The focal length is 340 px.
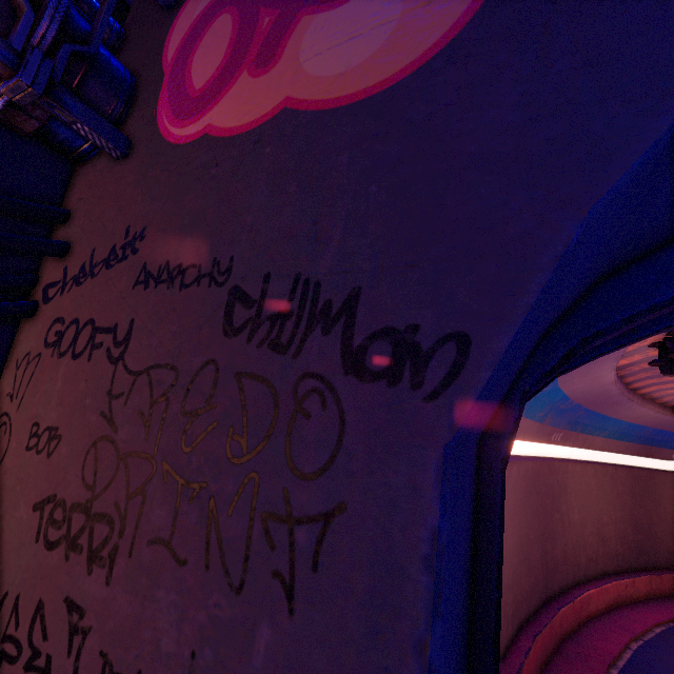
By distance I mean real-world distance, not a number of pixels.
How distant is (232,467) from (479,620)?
323 cm

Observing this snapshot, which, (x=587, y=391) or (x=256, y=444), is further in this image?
(x=587, y=391)

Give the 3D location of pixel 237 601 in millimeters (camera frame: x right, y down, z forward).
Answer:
(-542, 1443, 1836)

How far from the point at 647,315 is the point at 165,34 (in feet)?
20.6

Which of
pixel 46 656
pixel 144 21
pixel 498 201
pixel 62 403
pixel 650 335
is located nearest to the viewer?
pixel 498 201

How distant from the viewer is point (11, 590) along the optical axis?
265 cm

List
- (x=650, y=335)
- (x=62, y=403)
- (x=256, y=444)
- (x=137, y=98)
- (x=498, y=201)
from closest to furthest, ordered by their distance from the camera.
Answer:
1. (x=498, y=201)
2. (x=256, y=444)
3. (x=62, y=403)
4. (x=137, y=98)
5. (x=650, y=335)

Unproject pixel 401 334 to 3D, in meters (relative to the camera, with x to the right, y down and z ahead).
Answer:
(0.35, -0.01, 1.83)

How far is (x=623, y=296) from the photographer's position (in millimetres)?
3588

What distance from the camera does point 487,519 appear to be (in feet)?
11.8

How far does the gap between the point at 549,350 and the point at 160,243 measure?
13.5 ft

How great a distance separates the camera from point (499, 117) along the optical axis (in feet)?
6.27

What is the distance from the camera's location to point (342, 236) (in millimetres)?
2162

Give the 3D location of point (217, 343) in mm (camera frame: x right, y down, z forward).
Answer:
(-847, 48, 2387)

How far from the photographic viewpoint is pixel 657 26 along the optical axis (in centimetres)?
167

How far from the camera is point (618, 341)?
206 inches

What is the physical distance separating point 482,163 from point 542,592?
2023 cm

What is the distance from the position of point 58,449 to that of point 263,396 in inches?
83.6

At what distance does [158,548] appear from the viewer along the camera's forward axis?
215cm

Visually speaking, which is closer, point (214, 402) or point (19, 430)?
point (214, 402)

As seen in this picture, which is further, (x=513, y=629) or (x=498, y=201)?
(x=513, y=629)

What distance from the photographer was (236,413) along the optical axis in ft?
7.09

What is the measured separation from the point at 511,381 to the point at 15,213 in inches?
207
